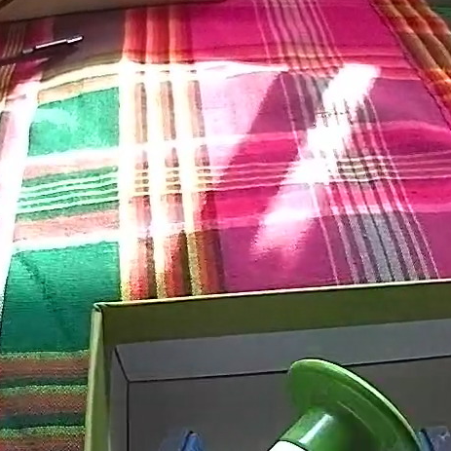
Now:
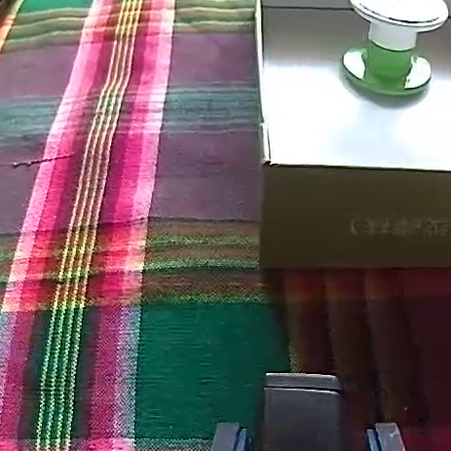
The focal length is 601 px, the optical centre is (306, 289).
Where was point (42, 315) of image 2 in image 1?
out of view
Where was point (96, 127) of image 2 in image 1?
out of view
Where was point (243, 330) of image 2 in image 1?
out of view
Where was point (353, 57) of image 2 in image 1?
out of view
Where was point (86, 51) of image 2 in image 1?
out of view
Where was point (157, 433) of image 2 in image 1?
out of view
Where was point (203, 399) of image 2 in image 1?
out of view
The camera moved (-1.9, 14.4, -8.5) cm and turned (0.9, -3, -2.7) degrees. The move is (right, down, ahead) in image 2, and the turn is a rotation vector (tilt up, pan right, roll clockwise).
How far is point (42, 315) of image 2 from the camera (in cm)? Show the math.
Match in image 1: out of view, so can't triangulate
Depth ≈ 14.4 cm
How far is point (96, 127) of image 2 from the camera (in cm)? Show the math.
Match in image 1: out of view, so can't triangulate
Depth ≈ 18.5 cm
